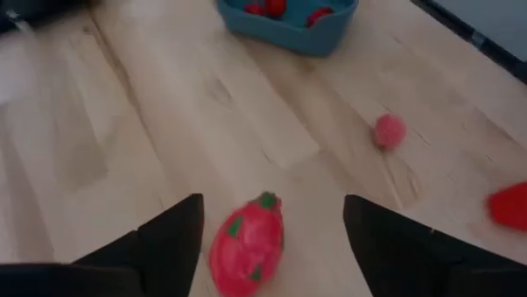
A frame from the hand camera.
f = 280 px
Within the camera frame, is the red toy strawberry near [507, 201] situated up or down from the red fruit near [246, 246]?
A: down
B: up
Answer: B
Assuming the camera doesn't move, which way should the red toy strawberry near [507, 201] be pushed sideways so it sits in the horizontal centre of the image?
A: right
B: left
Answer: B
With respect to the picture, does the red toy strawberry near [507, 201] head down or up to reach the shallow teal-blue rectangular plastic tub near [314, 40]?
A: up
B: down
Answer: A
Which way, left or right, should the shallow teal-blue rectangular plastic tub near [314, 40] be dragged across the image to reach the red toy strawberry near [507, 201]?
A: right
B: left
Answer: A
